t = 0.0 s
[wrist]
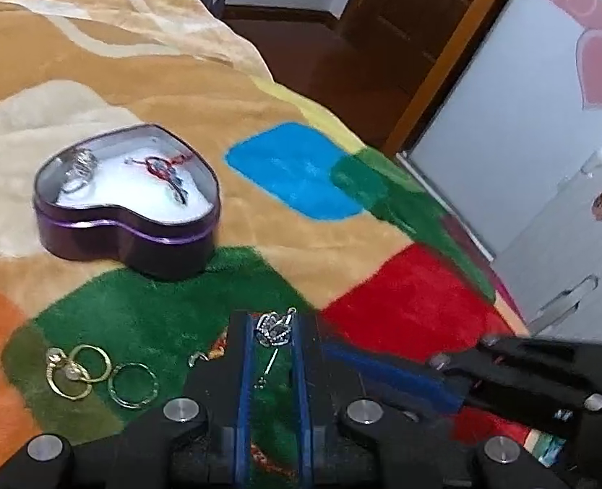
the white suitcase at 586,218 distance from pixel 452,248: 58.0 cm
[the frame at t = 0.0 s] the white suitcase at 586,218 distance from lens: 72.9 cm
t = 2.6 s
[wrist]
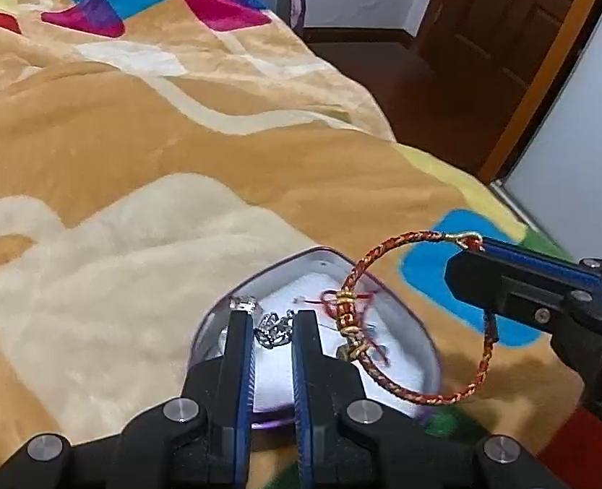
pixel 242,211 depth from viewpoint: 26.3 cm
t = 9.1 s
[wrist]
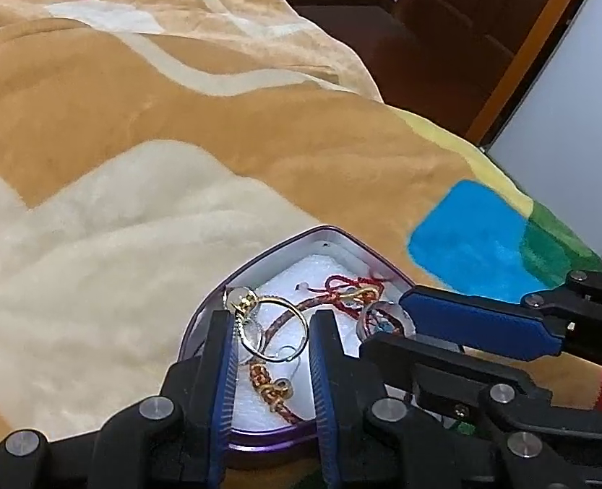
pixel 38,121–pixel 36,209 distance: 4.9 cm
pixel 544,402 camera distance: 9.7 cm
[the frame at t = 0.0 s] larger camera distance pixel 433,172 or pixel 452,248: pixel 433,172
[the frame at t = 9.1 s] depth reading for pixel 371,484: 7.0 cm
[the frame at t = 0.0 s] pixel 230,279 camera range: 23.6 cm
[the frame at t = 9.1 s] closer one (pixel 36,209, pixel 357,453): pixel 357,453
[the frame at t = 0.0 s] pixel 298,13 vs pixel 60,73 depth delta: 176.3 cm
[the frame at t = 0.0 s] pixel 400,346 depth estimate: 24.8 cm
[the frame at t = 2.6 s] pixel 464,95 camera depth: 194.9 cm
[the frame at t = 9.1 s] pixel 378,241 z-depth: 22.9 cm
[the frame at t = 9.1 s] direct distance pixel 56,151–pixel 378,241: 17.0 cm
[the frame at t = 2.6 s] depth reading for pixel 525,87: 165.7 cm
